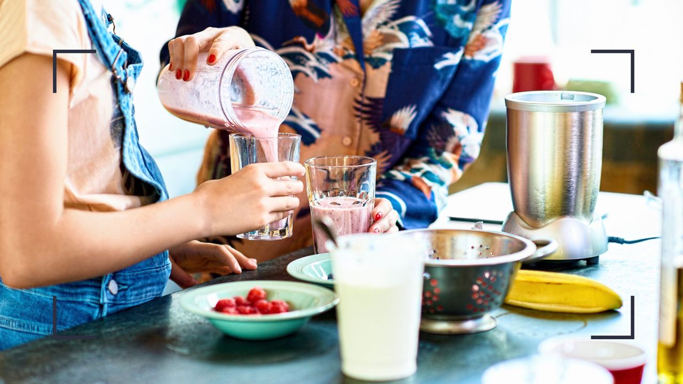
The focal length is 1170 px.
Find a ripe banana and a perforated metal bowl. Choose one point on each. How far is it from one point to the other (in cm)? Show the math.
Ripe banana: at (560, 292), depth ≈ 148.3 cm
Perforated metal bowl: at (470, 276), depth ≈ 136.2 cm
Offset across the image ≈ 13.0 cm
Depth offset = 148.3 - 136.2 = 12.1 cm
Total distance = √(offset across the image² + depth offset²) = √(13.0² + 12.1²) = 17.8 cm
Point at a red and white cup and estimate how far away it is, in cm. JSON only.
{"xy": [601, 355], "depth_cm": 125.1}
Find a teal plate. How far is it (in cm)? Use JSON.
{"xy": [261, 324], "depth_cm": 135.2}
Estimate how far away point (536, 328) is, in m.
1.420
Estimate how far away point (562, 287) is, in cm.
148.2
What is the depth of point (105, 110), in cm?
150.5
